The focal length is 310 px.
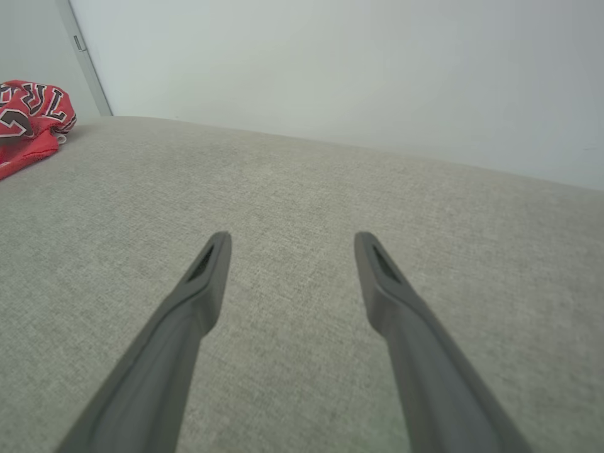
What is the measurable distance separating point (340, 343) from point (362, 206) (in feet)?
0.368

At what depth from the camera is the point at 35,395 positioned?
11.9cm

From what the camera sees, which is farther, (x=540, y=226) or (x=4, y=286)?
(x=540, y=226)

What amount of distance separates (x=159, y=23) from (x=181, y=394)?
736 mm

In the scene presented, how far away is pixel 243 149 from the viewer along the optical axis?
1.073ft

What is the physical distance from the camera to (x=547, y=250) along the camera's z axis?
0.178m

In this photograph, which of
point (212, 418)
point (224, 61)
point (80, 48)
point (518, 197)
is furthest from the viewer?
point (80, 48)

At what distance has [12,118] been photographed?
31.5 cm

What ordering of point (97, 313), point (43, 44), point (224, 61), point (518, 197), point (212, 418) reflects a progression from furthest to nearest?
1. point (43, 44)
2. point (224, 61)
3. point (518, 197)
4. point (97, 313)
5. point (212, 418)

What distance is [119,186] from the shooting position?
25.7 centimetres

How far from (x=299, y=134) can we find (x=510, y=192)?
1.277 feet

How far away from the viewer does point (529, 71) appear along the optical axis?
36.6 centimetres

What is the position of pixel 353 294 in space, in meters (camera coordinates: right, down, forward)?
(0.026, 0.034, 0.154)

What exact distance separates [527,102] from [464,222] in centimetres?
29.4

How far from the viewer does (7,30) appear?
1.947 ft

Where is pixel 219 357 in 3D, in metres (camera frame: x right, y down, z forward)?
(-0.035, 0.056, 0.130)

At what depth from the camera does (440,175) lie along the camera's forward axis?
0.273 m

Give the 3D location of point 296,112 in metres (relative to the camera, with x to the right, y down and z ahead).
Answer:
(-0.010, -0.204, 0.545)

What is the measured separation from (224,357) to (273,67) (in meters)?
0.512

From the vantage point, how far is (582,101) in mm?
357

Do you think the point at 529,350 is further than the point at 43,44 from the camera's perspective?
No

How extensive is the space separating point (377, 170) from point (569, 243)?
14.4 cm

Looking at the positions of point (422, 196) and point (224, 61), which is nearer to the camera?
point (422, 196)
